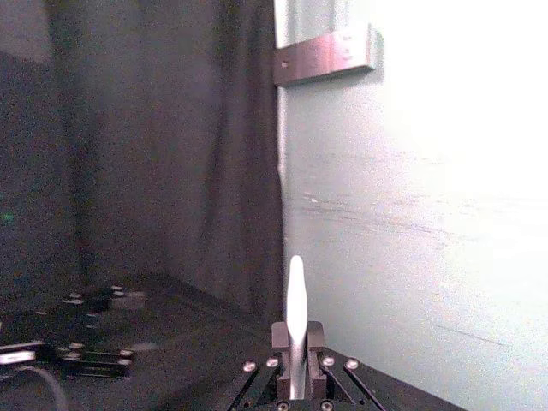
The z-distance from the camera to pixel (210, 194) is 88.4 centimeters.
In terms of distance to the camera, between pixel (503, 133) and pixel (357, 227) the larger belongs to pixel (357, 227).
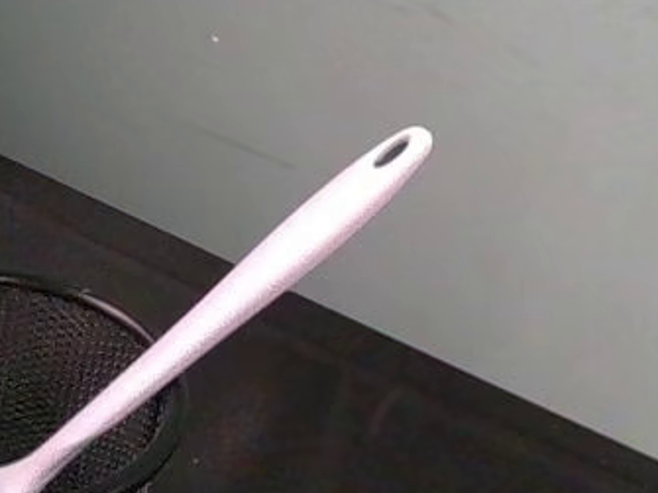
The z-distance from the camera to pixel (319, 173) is 76.4 centimeters.
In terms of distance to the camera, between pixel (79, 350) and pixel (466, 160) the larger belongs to pixel (466, 160).
